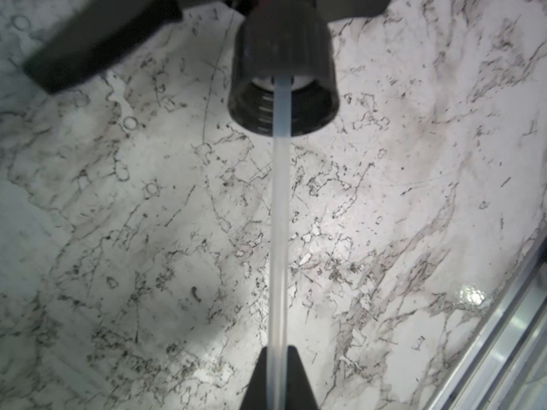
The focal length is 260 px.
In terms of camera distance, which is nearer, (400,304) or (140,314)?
(140,314)

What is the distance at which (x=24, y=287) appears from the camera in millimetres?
96

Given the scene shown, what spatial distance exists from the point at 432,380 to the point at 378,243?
0.10 metres

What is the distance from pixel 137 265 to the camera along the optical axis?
10.9 cm

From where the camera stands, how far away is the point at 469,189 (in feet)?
0.57

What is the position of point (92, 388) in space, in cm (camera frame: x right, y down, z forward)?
(-7.5, 7.1, 10.5)

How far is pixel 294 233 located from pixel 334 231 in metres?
0.02

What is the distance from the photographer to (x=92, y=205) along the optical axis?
10.2 cm

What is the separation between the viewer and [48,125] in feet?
0.32

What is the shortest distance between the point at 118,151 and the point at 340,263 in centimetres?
11.8

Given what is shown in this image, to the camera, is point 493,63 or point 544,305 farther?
point 544,305

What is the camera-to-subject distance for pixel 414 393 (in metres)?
0.16

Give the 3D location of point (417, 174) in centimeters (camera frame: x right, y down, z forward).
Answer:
(8.7, -1.7, 15.7)

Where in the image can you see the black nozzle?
[282, 55]

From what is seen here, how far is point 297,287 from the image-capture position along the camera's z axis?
0.439 ft

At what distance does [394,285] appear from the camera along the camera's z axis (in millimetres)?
155

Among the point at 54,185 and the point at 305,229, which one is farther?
the point at 305,229

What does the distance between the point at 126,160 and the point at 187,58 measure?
0.158 feet
